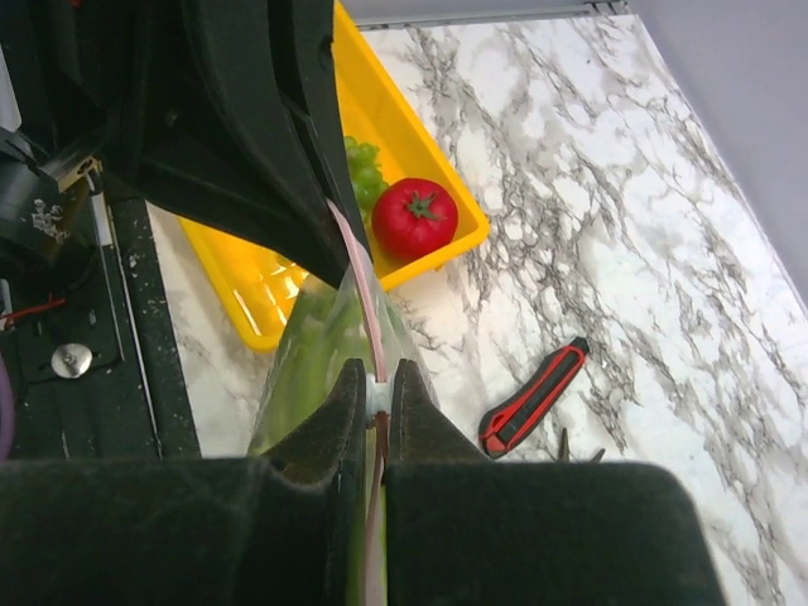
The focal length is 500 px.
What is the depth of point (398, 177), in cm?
52.7
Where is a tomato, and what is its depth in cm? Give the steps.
Position in the image: (417, 211)
Endpoints: (376, 236), (451, 198)
Apparent span = √((451 - 376)² + (236 - 198)²) = 84 px
Actual span ≈ 7.7 cm
Distance = focal length × actual span / apparent span = 500 × 7.7 / 84 = 45.8 cm
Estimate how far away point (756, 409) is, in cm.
54.7
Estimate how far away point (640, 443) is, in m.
0.500
